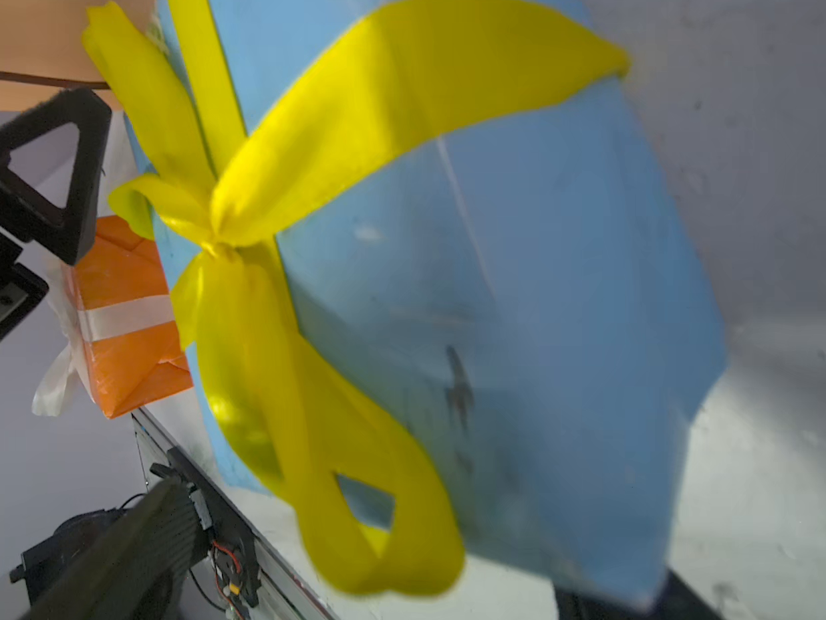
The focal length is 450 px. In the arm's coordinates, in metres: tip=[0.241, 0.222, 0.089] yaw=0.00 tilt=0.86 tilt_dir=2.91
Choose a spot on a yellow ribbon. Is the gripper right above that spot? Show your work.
Yellow ribbon: at (450, 59)
Spot straight below the gripper: (542, 368)
Gap right in the picture ≈ 0.014 m (as if seen from straight overhead; perspective puts the point's pixel left of the landing spot)
Gap up in the picture ≈ 0.081 m
Picture right, in the arm's axes = (cos(yaw), sin(yaw)) = (cos(0.00), sin(0.00)) = (1.000, 0.000)
Picture up, in the arm's axes = (-sin(yaw), cos(yaw)) = (0.000, 1.000)
Move = gap right × picture right + gap up × picture up = 0.014 × (1.000, 0.000) + 0.081 × (0.000, 1.000) = (0.014, 0.081) m
Goal = tip + move = (0.241, 0.222) + (0.014, 0.081) = (0.255, 0.303) m
Distance to move = √(0.014² + 0.081²) = 0.082 m
Lined up (within 0.02 m)? 0.082 ≥ 0.02, so no
